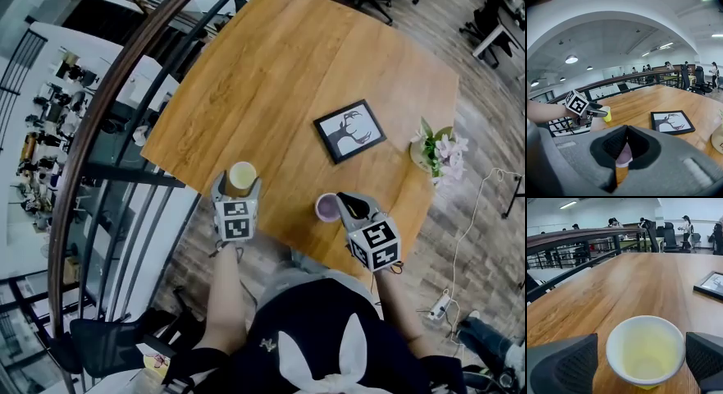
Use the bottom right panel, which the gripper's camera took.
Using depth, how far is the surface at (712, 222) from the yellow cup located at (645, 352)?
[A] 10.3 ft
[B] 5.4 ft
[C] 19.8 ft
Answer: C
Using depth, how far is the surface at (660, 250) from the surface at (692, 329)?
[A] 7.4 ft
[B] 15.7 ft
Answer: A
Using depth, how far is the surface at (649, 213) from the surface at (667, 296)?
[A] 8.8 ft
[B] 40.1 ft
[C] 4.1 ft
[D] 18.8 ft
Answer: D
